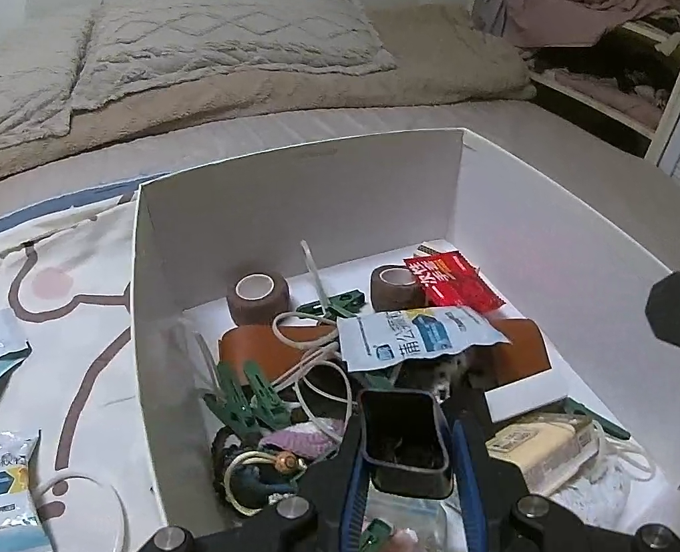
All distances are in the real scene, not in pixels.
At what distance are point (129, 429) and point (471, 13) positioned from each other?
136.0cm

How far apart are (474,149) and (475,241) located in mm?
83

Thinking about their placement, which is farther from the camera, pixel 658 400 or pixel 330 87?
pixel 330 87

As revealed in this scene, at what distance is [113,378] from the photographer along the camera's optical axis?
0.833ft

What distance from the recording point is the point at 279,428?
8.07 inches

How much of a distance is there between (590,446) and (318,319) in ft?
0.598

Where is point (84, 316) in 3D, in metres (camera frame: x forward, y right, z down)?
(0.298, -0.218, 0.026)

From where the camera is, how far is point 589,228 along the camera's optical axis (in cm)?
22.7

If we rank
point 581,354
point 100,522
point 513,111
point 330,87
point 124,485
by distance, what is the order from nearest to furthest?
point 100,522
point 124,485
point 581,354
point 330,87
point 513,111

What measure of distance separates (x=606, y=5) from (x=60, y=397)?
1.247m

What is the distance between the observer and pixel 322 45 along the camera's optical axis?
74.9cm

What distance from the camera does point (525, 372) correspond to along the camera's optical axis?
23.3 centimetres

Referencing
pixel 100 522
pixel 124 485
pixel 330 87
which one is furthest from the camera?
pixel 330 87

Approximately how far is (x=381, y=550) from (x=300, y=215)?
0.770ft

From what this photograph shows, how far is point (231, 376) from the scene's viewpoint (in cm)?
24.1

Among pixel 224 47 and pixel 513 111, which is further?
pixel 513 111

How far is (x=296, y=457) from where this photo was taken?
0.185 m

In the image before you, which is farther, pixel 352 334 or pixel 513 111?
pixel 513 111

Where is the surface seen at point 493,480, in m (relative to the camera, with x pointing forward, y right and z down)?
(0.078, 0.033, 0.045)

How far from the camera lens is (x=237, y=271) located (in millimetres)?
315

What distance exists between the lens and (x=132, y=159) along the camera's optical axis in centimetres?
56.9

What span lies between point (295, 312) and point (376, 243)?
108 mm

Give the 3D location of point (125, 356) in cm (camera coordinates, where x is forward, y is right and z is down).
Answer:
(27.1, -16.0, 5.3)
